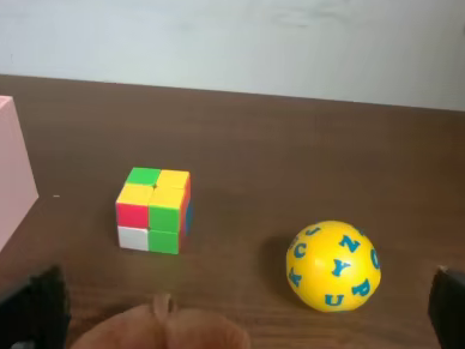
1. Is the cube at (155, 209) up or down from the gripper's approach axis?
Down
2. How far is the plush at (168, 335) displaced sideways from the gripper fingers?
Left: 0.043 m
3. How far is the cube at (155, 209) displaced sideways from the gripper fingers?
Left: 0.077 m
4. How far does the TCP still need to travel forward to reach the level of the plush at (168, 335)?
~0.064 m
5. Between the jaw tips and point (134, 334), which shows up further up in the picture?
The jaw tips
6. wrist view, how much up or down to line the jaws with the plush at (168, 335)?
Down: 0.096 m
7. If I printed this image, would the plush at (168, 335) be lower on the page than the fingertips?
Yes
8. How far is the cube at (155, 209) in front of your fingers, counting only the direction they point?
~0.177 m
